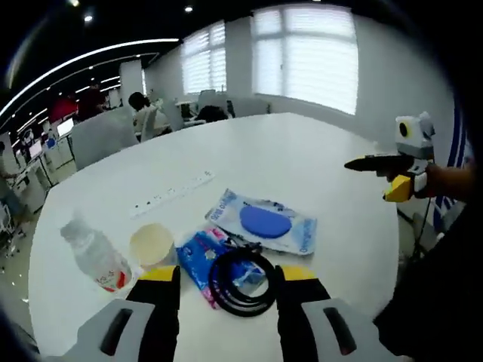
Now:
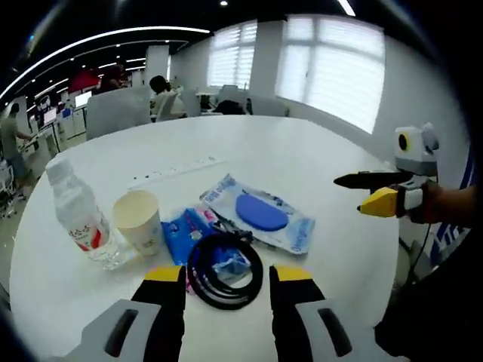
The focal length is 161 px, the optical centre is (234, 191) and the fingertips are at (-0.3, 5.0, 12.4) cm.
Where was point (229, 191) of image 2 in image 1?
[231, 205]
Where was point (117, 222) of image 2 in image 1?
[137, 259]
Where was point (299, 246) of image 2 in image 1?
[305, 247]
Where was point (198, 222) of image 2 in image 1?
[210, 242]
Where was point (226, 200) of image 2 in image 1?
[230, 215]
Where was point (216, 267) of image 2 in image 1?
[236, 281]
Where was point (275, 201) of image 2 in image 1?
[276, 207]
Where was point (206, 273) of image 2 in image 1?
[228, 288]
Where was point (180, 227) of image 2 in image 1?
[194, 249]
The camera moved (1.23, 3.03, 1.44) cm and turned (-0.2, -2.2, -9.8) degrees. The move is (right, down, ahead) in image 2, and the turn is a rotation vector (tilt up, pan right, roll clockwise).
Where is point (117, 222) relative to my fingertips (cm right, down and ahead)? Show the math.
Same point in image 1: (137, 259)
Lens distortion: too large to triangulate
Depth ≈ 16.2 cm
Right of the camera ≈ -14.9 cm
Down from the camera ≈ 3.9 cm
Offset = (right, down, depth) - fingertips = (-14.9, 3.9, 16.2) - (-0.3, 5.0, 12.4) = (-14.6, -1.1, 3.8) cm
Is that point where the fingertips would close? no
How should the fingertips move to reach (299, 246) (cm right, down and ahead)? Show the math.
Same point in image 1: (305, 247)
Lens distortion: too large to triangulate
Depth ≈ 25.1 cm
Right of the camera ≈ 11.3 cm
Down from the camera ≈ 9.5 cm
Offset = (right, down, depth) - fingertips = (11.3, 9.5, 25.1) - (-0.3, 5.0, 12.4) = (11.6, 4.5, 12.7) cm
Is that point where the fingertips would close? no
